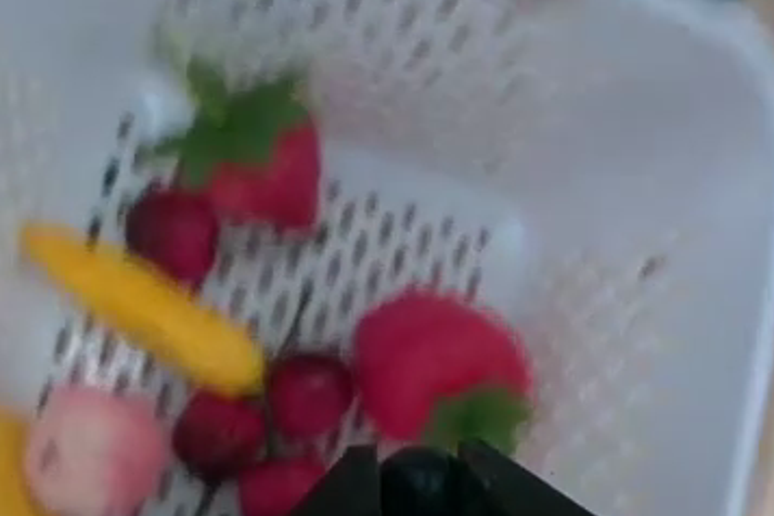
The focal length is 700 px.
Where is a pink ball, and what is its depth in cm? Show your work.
Position in the image: (98, 454)
Edge pixels: (29, 444), (163, 471)
Span in pixels = sqrt((163 - 29)**2 + (471 - 444)**2) = 137 px
Real span ~ 3.1 cm
Distance = focal length * real span / span in pixels = 700 * 3.1 / 137 = 15.8 cm
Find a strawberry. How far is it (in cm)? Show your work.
Position in the image: (248, 150)
Edge pixels: (231, 219), (252, 84)
Span in pixels = sqrt((252 - 231)**2 + (219 - 84)**2) = 137 px
Real span ~ 3.2 cm
Distance = focal length * real span / span in pixels = 700 * 3.2 / 137 = 16.4 cm
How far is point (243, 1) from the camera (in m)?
0.150
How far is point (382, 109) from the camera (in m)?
0.176
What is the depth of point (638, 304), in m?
0.155
